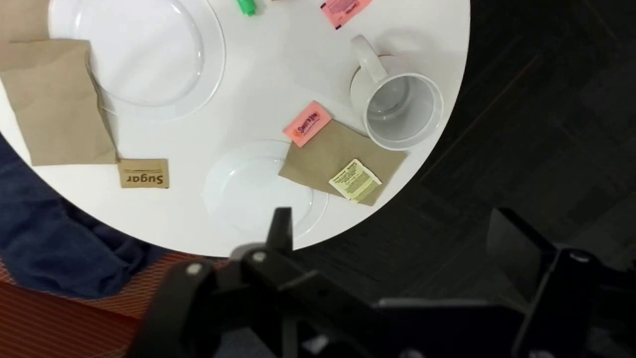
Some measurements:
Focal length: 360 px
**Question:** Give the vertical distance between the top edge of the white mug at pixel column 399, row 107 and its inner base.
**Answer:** 3.9 inches

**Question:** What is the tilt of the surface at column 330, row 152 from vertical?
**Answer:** 88°

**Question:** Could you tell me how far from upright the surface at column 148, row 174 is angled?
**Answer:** 90°

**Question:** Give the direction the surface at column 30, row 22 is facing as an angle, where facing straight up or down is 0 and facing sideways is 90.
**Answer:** 4°

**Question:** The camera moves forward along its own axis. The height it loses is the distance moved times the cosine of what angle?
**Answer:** 31°

